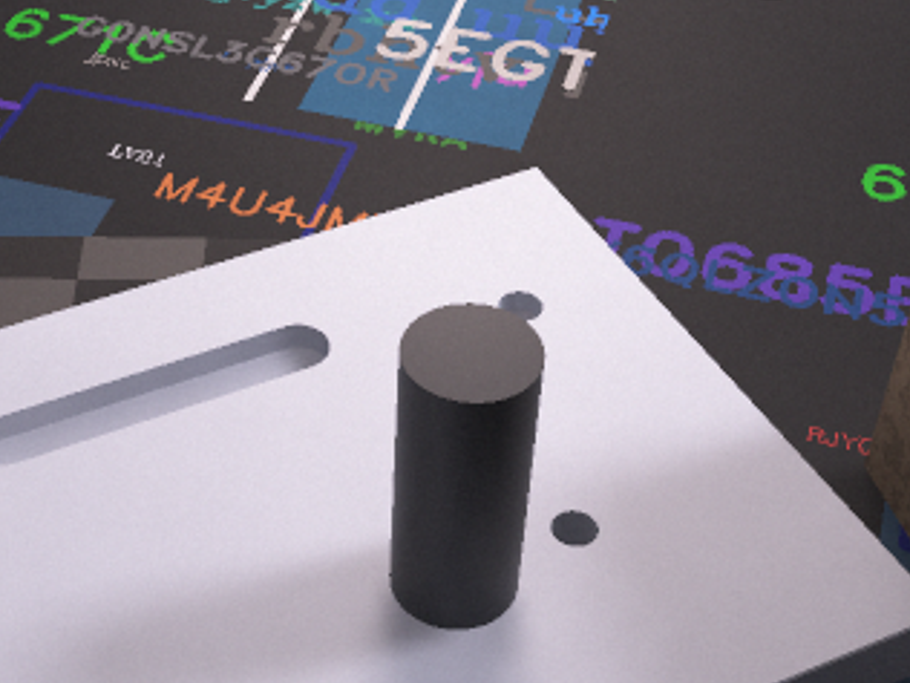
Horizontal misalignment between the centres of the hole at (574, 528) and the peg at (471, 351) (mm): 28 mm
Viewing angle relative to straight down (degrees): 47 deg
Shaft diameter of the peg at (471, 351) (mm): 25 mm
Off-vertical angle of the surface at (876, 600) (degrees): 90 deg
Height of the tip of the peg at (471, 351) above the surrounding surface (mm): 62 mm
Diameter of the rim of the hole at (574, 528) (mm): 10 mm
